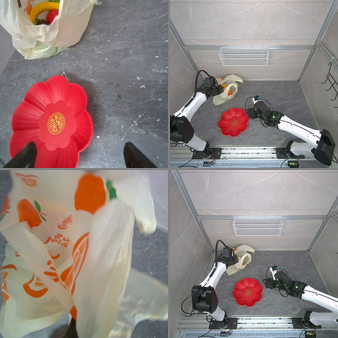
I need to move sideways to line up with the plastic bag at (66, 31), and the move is 4.0 cm left.
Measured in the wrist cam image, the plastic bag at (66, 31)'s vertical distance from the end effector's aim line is 7.9 cm up.
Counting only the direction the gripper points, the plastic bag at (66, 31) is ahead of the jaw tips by 31.3 cm.
